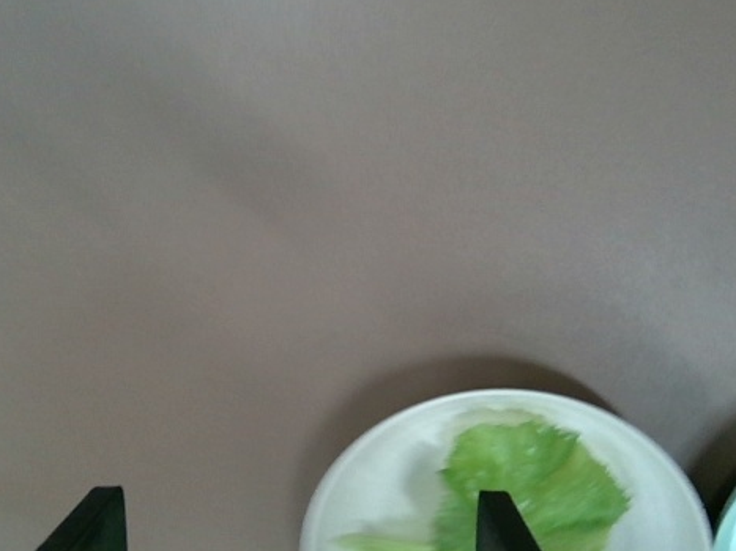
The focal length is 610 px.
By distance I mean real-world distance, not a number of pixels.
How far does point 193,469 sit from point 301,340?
11.7 centimetres

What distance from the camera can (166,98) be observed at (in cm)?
33.5

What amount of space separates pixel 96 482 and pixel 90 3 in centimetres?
29.5

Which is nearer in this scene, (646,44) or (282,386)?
(646,44)

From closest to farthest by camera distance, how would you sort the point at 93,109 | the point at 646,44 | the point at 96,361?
the point at 646,44, the point at 93,109, the point at 96,361

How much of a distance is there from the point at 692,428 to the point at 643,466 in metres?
0.039

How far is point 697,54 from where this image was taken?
1.017 feet

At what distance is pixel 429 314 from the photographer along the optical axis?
35.0 cm

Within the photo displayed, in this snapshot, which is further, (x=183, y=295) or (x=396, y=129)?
(x=183, y=295)

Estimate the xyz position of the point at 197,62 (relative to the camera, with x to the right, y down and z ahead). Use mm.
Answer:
(-92, -116, 329)

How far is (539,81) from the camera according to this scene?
1.044 ft

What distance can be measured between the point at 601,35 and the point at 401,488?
0.271m

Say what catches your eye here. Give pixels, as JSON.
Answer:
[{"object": "lettuce", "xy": [511, 496]}]

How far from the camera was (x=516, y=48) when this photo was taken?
0.316 meters

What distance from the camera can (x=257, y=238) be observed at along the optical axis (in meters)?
0.349

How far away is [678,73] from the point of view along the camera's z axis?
31.2 cm

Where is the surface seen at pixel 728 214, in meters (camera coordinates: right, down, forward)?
(0.187, -0.031, 0.325)

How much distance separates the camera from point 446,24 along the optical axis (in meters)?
0.316
